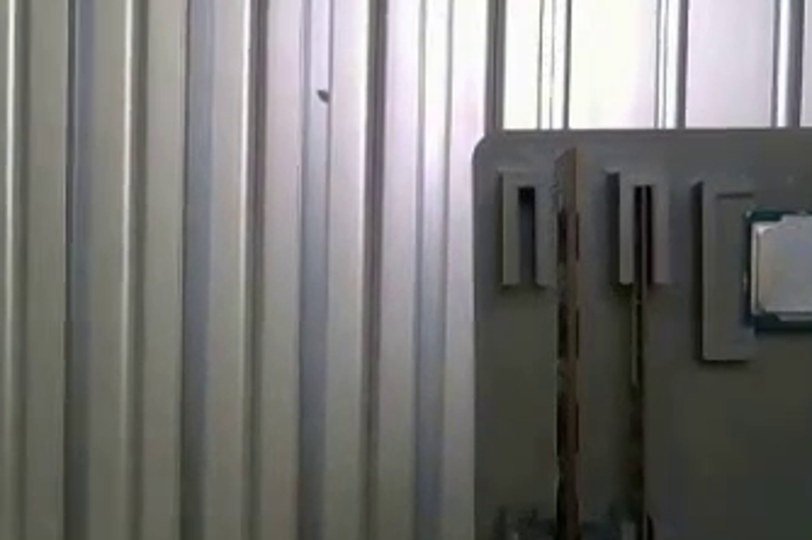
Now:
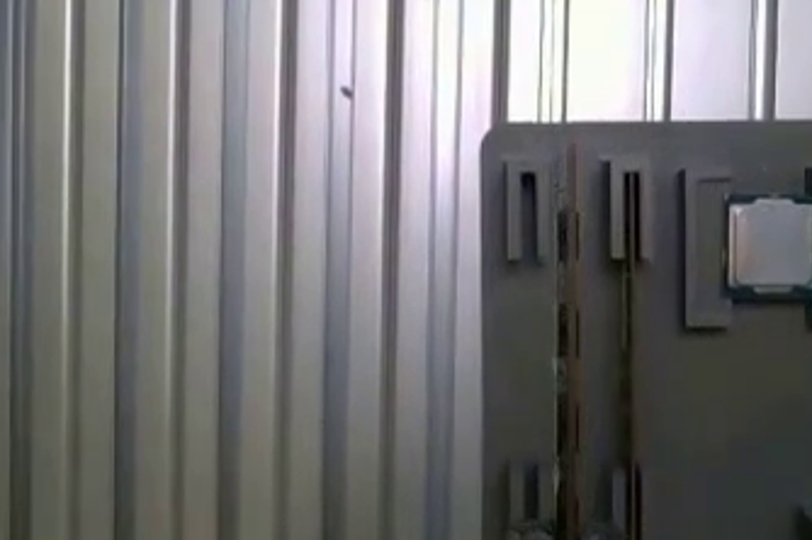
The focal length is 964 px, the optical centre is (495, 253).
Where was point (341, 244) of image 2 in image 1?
[317, 266]
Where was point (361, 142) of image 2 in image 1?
[339, 150]
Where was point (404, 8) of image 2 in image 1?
[388, 2]
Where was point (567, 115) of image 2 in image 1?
[570, 121]
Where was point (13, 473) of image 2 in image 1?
out of view
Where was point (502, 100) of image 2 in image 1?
[497, 105]
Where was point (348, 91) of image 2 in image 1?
[325, 93]
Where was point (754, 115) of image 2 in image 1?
[777, 122]
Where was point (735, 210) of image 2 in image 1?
[758, 229]
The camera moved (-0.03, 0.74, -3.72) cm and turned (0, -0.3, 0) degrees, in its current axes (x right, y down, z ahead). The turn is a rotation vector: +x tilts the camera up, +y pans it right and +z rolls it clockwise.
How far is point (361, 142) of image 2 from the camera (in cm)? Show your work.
In image 1: (339, 150)
Lens distortion: small
Corrected for the turn = (339, 150) rotated by (0, 0.3, 0) degrees = (344, 150)
Disparity in x = 344 - 361 = -17 px
Pixels from centre = 344 - 495 = -151 px
Depth = (focal length * move right - pixels from centre * move ahead) / disparity = (964 * (-0.03) - (-151) * (-3.72)) / (-17) = (-28.92 - 561.72) / (-17) = -590.64 / (-17) = 34.7 cm
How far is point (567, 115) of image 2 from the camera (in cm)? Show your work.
In image 1: (570, 121)
Lens distortion: small
Corrected for the turn = (570, 121) rotated by (0, 0.3, 0) degrees = (575, 121)
Disparity in x = 575 - 567 = 8 px, too small to triangulate
Estimated depth ≈ 35.6 cm
